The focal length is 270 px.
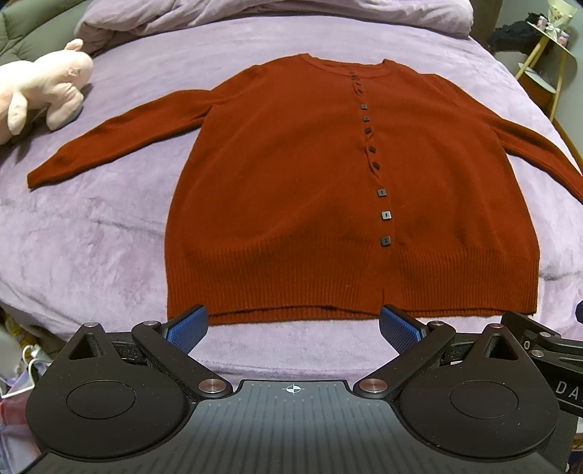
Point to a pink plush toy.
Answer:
(44, 88)

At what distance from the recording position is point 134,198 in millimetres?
312

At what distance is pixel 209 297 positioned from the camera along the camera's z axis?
250 mm

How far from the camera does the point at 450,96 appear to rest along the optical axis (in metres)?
0.40

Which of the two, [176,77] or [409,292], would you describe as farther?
[176,77]

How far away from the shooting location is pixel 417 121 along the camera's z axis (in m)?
0.35

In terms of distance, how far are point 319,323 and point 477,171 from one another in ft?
0.96

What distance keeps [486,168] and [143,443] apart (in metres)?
0.43

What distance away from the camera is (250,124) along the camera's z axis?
13.47 inches

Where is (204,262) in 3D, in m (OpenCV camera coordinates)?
(-0.086, 0.022, 0.260)

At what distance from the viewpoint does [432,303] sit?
24.0 cm

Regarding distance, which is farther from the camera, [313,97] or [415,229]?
[313,97]

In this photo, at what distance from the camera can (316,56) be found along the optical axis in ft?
1.62

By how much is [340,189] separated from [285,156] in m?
0.08

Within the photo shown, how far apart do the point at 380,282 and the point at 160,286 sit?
22.8 cm

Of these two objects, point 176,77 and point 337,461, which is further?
point 176,77

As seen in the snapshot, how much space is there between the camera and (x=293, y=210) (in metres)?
0.27

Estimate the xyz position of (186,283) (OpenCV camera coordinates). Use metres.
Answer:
(-0.104, 0.044, 0.255)
